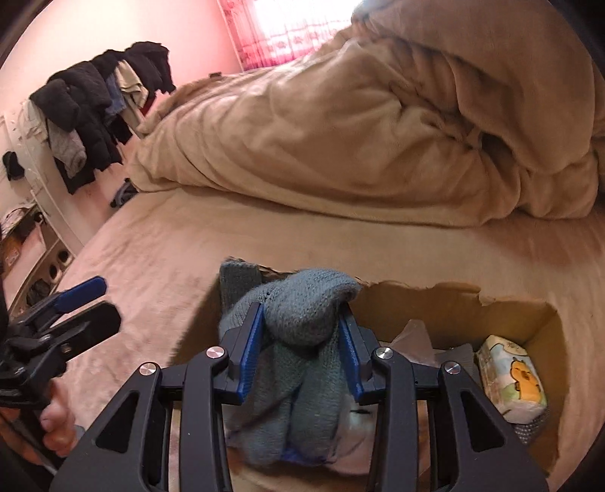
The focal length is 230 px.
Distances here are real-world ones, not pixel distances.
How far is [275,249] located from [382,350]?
206 millimetres

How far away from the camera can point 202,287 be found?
25.4 centimetres

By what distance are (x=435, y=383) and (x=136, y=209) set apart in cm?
67.7

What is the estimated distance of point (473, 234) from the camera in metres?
0.220

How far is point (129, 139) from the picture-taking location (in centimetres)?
119.5

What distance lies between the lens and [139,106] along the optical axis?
1.075 m

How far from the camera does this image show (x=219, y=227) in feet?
1.101

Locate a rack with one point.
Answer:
[99,109]

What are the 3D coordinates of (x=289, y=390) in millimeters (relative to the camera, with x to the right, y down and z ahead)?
(-5, 68, 97)

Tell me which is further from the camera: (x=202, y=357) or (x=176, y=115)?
(x=176, y=115)

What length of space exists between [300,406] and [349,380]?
0.032 m

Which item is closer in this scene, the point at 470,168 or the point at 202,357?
the point at 202,357

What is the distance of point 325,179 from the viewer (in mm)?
274

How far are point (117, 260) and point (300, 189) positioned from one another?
371 millimetres

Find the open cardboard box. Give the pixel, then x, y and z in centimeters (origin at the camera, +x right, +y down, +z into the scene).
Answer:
(415, 299), at (6.9, 3.0, 12.4)

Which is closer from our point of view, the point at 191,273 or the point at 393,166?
the point at 393,166

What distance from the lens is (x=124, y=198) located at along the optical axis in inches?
49.25

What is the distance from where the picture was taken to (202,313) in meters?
0.147

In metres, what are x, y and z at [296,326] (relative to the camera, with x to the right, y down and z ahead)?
(-0.001, 0.035, 0.101)
